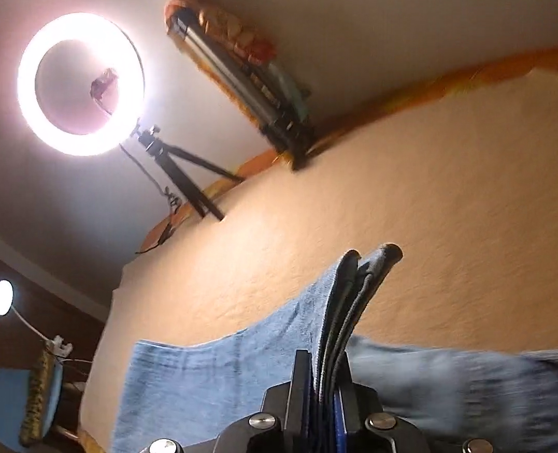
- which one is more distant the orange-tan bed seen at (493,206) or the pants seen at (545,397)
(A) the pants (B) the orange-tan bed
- (B) the orange-tan bed
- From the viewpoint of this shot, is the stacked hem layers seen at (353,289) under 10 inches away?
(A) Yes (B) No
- (A) Yes
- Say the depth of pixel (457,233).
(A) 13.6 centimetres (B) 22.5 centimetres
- (B) 22.5 centimetres
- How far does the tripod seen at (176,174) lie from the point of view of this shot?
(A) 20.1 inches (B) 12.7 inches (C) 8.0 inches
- (A) 20.1 inches
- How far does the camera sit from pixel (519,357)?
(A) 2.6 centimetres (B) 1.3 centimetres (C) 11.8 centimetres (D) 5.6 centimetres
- (C) 11.8 centimetres
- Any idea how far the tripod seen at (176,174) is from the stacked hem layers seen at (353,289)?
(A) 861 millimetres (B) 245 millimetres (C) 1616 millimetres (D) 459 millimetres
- (D) 459 millimetres
